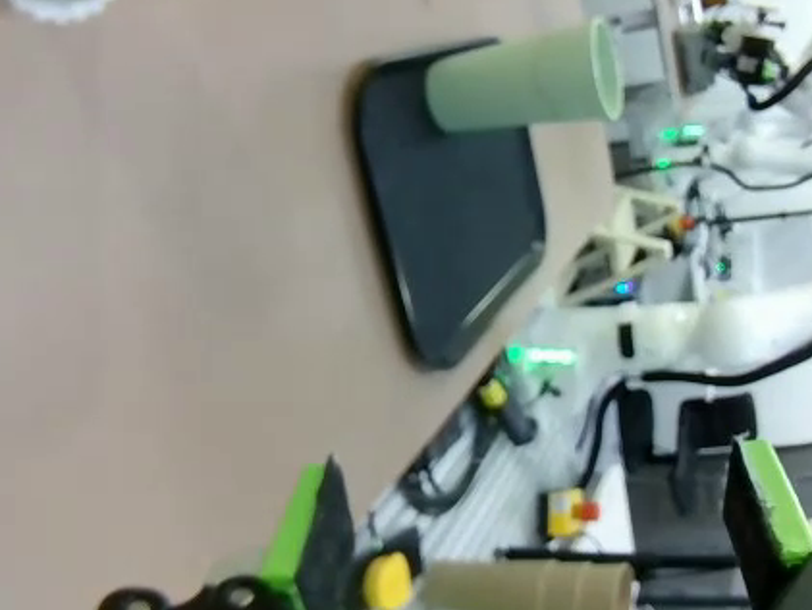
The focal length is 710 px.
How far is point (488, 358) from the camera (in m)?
0.693
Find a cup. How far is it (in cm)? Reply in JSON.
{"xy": [562, 76], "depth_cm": 55.8}
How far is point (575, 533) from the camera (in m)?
1.174
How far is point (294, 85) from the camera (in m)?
0.457
